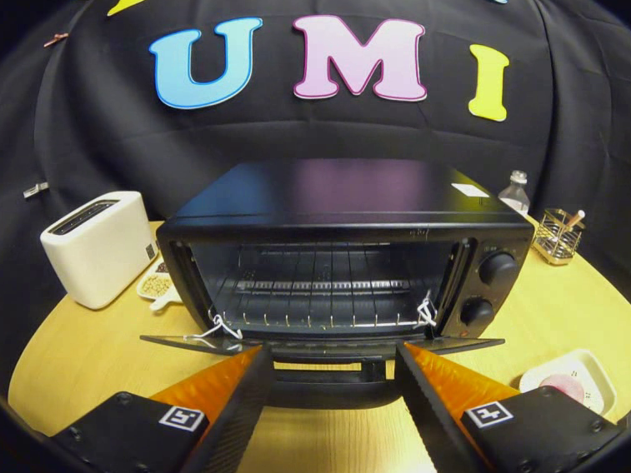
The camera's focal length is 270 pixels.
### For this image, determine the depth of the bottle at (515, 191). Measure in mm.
391 mm

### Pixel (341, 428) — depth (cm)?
20.5 cm

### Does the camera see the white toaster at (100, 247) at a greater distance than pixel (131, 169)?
no

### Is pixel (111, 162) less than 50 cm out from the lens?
no

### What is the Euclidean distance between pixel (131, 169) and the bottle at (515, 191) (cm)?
99.8 cm

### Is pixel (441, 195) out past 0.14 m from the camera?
yes

